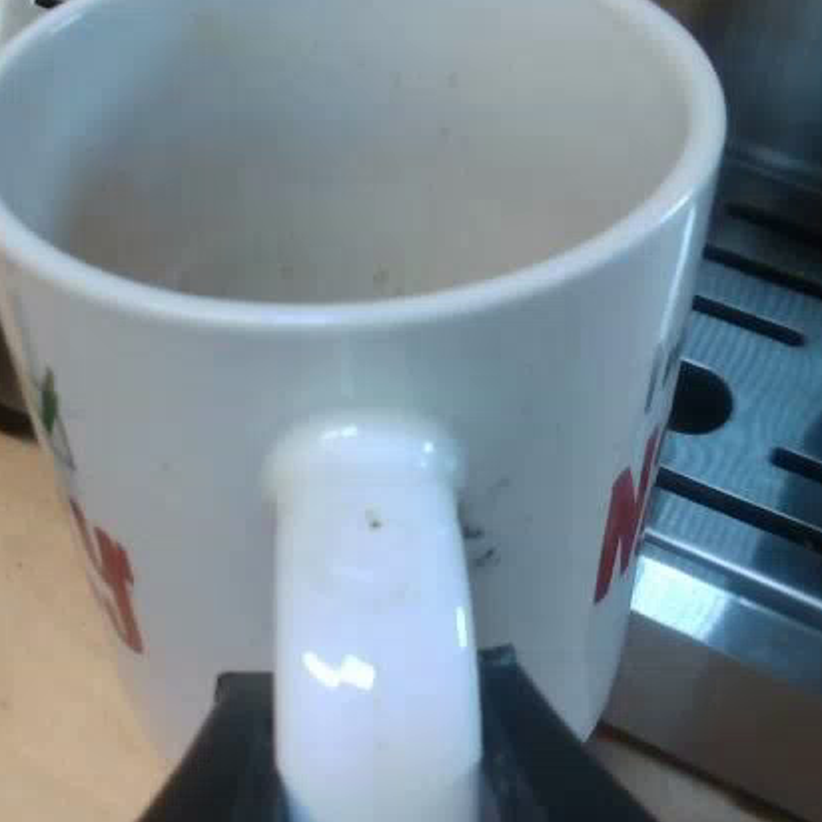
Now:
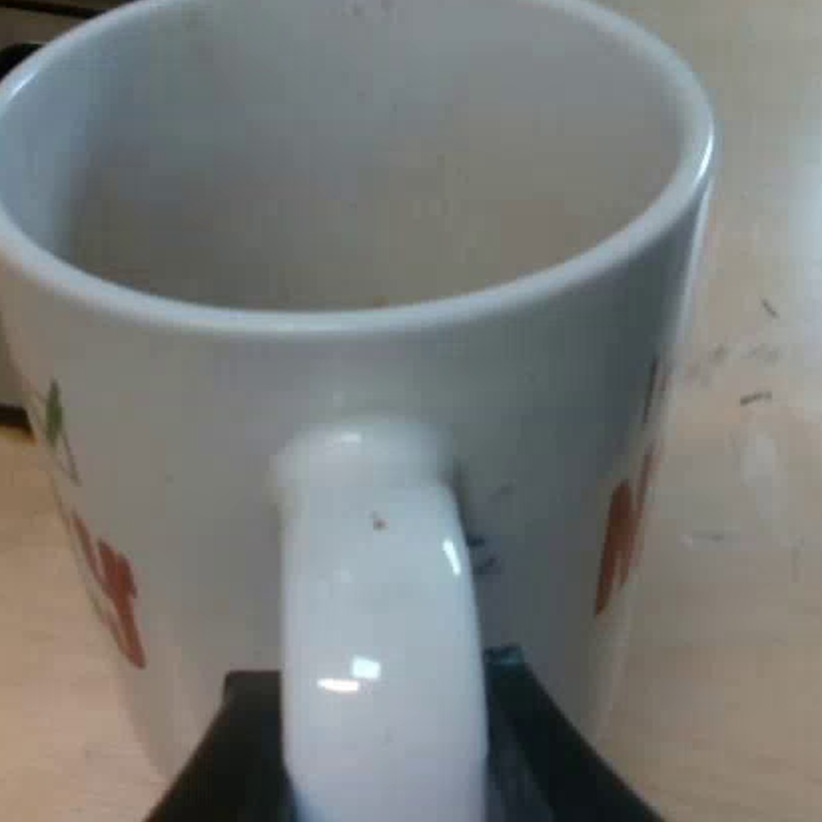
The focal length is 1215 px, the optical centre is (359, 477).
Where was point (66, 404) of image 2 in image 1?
moved
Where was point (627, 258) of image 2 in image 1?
moved
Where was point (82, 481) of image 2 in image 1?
moved
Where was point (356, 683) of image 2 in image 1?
moved
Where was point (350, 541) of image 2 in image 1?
moved
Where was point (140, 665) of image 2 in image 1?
moved
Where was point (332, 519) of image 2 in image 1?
moved
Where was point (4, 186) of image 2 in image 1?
moved
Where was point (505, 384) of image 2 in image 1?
moved
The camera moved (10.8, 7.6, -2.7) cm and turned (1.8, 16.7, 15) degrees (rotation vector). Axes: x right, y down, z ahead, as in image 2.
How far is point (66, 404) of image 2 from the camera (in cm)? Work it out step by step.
Match in image 1: it moved, so can't triangulate
Depth by eye ~ 12.9 cm
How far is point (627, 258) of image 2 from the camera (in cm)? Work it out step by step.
Match in image 1: it moved, so can't triangulate
Depth by eye ~ 12.3 cm
